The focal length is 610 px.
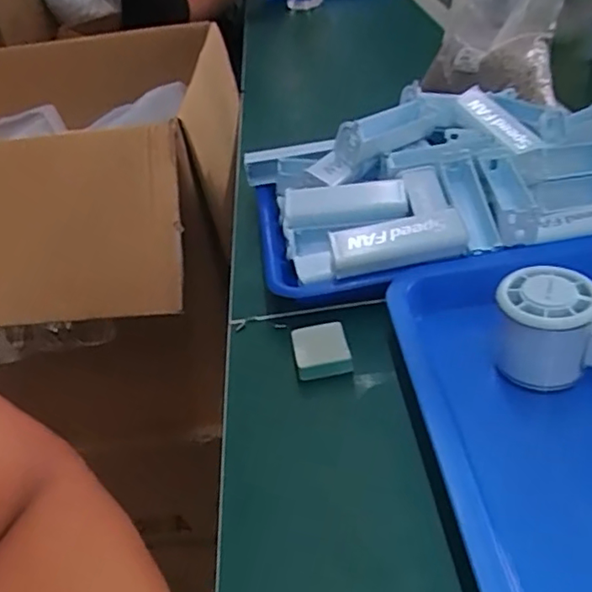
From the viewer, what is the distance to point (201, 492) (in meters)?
0.85

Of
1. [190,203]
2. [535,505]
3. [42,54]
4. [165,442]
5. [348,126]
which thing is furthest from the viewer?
[42,54]

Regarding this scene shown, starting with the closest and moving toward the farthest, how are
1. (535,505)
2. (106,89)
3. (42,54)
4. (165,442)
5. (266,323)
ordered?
(535,505)
(266,323)
(165,442)
(106,89)
(42,54)

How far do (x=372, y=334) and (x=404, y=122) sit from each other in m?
0.24

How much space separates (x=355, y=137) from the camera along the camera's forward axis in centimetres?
54.9

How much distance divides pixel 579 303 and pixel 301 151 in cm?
35.8

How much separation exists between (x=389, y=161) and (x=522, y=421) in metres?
0.27

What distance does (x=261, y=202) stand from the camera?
2.029 ft

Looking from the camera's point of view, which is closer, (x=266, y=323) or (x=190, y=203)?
(x=266, y=323)

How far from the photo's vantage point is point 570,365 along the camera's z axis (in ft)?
1.22

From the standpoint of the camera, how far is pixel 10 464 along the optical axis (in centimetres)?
28.4

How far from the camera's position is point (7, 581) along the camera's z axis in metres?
0.26

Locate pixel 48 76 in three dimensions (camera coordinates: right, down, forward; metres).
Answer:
(-0.447, -0.396, 1.105)

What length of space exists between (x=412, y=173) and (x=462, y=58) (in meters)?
0.27

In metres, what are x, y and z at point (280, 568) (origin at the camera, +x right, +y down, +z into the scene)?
(-0.009, 0.149, 0.335)

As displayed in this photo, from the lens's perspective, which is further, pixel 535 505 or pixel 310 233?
pixel 310 233

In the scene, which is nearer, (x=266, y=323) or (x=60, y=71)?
(x=266, y=323)

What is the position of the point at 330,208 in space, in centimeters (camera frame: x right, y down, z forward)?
(3.0, -7.7, 53.9)

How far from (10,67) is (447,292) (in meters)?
1.04

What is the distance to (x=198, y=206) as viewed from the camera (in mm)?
653

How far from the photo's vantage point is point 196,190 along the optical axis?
0.64 metres

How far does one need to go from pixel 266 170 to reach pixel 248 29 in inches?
40.68

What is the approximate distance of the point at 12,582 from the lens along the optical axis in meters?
0.26
